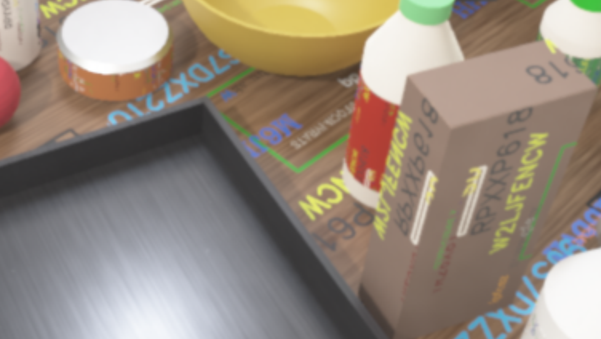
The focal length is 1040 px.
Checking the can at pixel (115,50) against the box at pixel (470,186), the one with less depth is the box.
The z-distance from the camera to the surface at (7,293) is 611 millimeters.
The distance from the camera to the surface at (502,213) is 568 millimeters.
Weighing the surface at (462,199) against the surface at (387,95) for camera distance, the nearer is the surface at (462,199).
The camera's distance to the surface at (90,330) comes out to 599 millimeters.
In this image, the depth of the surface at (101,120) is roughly 726 millimeters.
